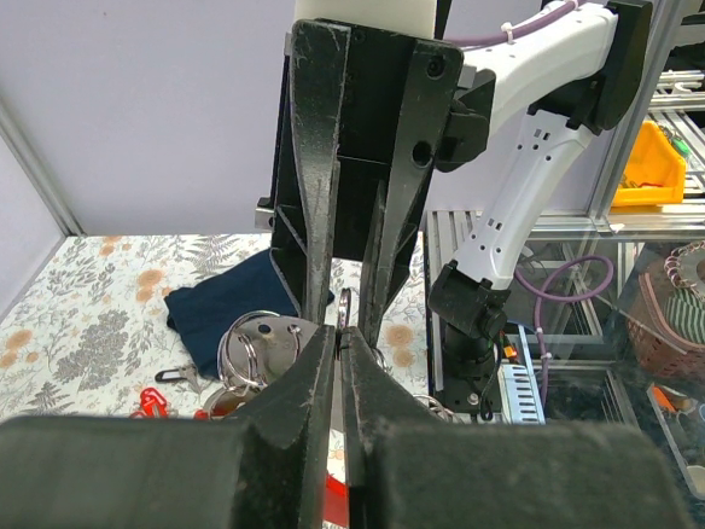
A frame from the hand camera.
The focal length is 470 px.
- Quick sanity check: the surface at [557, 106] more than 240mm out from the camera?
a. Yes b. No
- a.
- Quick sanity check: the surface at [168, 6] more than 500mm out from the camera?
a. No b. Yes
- b.
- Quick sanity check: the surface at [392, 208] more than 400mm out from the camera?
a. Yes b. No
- b.
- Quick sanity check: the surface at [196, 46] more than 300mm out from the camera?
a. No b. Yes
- b.
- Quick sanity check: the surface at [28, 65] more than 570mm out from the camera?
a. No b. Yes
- b.
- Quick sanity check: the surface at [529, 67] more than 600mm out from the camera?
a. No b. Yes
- a.
